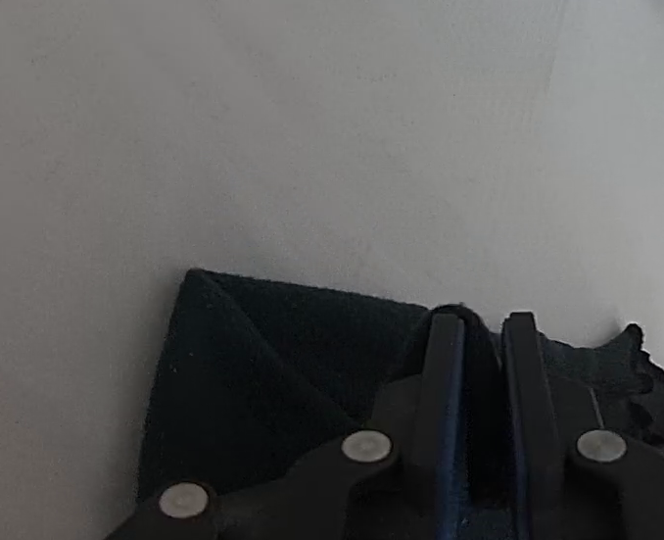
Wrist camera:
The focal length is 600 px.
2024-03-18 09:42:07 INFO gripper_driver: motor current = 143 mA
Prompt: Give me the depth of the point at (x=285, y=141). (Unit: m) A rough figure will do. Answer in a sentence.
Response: That's 0.19 meters.

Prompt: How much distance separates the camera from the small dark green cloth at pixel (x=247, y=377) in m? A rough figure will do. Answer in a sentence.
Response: I'd say 0.15 meters.

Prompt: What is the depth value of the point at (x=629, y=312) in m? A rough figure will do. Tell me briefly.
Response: Somewhere near 0.32 meters.

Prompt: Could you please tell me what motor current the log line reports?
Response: The log line reports a motor current of 143 mA.

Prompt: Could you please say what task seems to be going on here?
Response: The gripper seems to be handling a dark piece of fabric, perhaps to pick it up or fold it.

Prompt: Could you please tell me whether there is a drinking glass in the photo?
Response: No, there is no drinking glass in the photo.

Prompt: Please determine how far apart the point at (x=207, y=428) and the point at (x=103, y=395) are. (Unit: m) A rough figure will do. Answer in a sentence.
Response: I get 0.03 meters.

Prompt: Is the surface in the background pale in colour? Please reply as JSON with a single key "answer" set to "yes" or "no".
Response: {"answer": "yes"}

